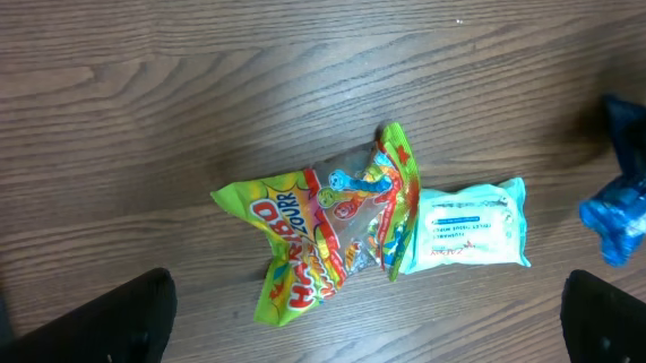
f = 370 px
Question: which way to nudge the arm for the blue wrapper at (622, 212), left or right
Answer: right

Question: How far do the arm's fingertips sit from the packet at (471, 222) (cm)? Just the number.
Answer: 25.9

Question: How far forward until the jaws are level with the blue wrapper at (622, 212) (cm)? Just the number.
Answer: 17.9

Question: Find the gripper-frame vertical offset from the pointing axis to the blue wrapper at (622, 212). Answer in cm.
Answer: 9.7 down

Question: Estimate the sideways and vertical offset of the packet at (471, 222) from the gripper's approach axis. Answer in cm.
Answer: 9.8 right and 12.5 down

